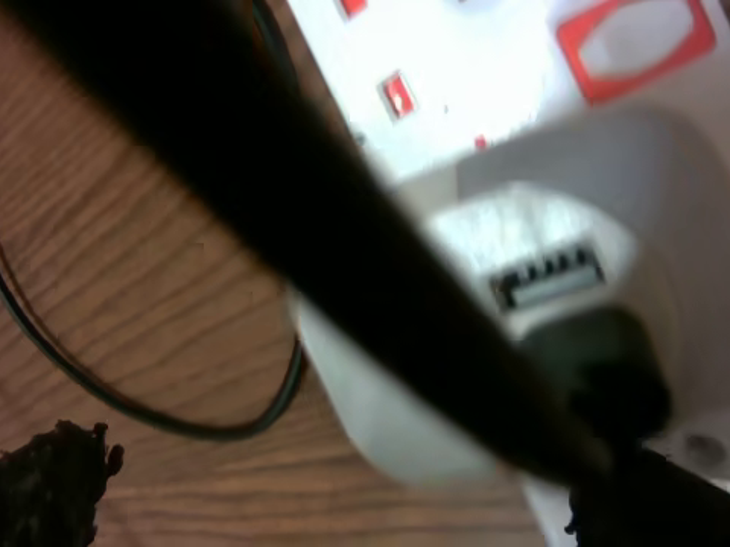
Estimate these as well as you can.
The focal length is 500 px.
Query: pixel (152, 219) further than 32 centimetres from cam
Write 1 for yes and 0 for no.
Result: 0
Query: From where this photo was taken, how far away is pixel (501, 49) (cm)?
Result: 8.8 centimetres.
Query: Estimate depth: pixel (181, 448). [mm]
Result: 195 millimetres.
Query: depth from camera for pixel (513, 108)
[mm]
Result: 90 millimetres.
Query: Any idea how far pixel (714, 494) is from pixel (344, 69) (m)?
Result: 0.095 metres.
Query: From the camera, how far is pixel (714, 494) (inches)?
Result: 2.7 inches.
